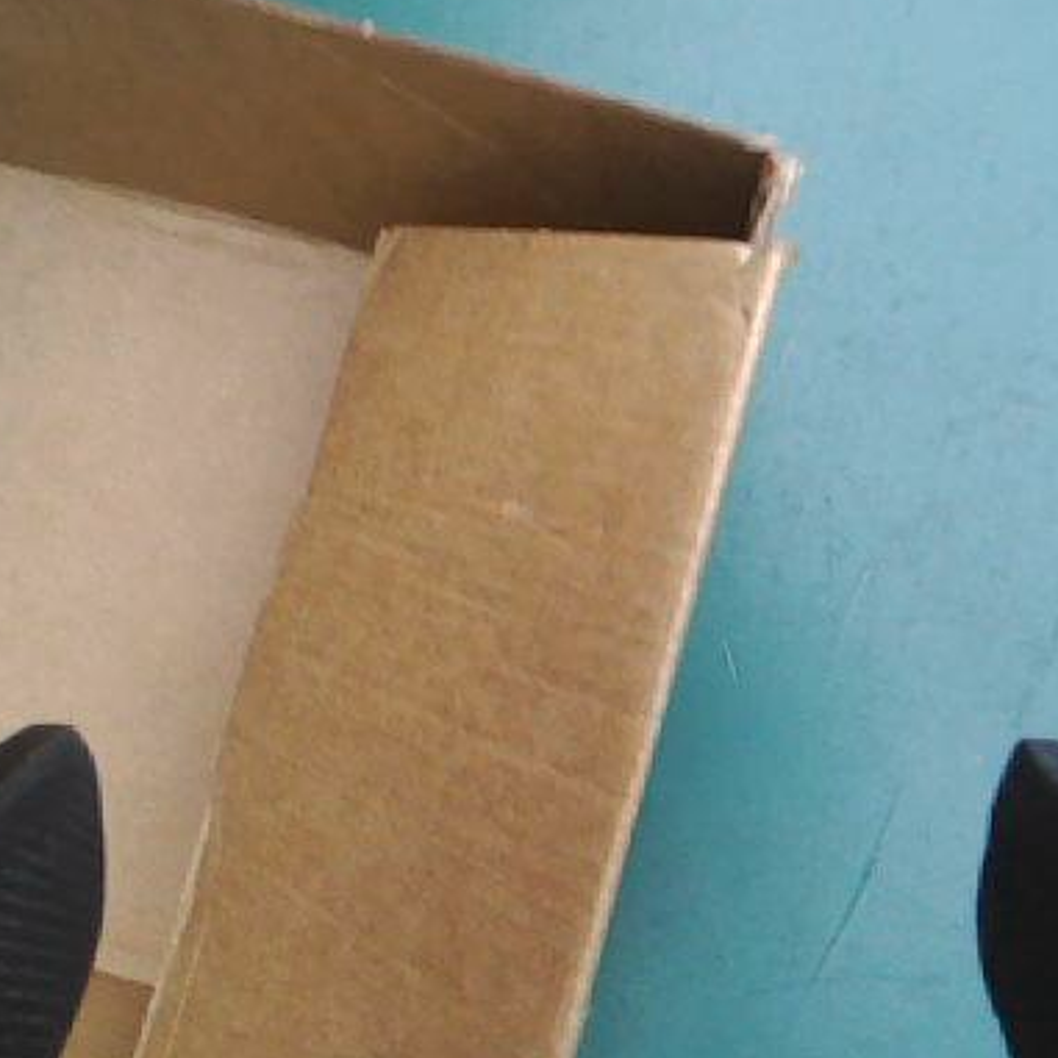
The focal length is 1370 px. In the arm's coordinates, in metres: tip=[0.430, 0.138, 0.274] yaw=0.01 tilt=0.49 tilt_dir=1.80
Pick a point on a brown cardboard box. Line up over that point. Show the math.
Brown cardboard box: at (62, 304)
Where the gripper would land: (589, 763)
Offset right in the picture ≈ -0.135 m
Offset up in the picture ≈ 0.092 m
Picture right, in the arm's axes = (cos(yaw), sin(yaw)) = (cos(0.01), sin(0.01)) = (1.000, 0.010)
Picture up, in the arm's axes = (-sin(yaw), cos(yaw)) = (-0.010, 1.000)
Move = offset right × picture right + offset up × picture up = -0.135 × (1.000, 0.010) + 0.092 × (-0.010, 1.000) = (-0.136, 0.091) m
Goal = tip + move = (0.430, 0.138) + (-0.136, 0.091) = (0.294, 0.229) m
Length of the move = √((-0.136)² + 0.091²) = 0.164 m
Lined up already (within 0.02 m)? 0.164 ≥ 0.02, so no
